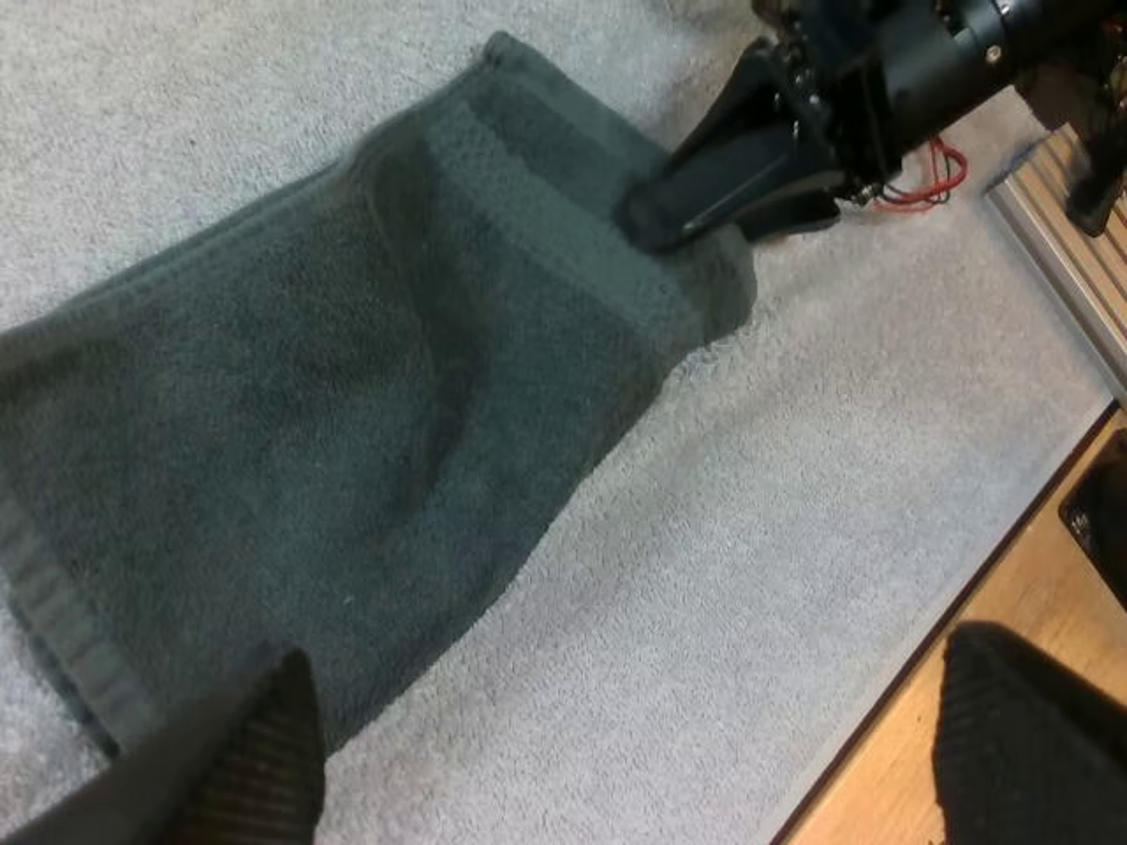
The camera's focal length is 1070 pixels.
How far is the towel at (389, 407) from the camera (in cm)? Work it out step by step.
Physical size ~ 24.0 cm
Edges: (28, 627), (642, 254)
Size in the image = sqrt((642 - 28)**2 + (627 - 254)**2) = 718 px
Depth = focal length * physical size / size in the image = 1070 * 24.0 / 718 = 35.8 cm
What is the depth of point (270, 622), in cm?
31.3
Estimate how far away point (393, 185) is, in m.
0.370
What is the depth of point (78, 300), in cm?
31.5
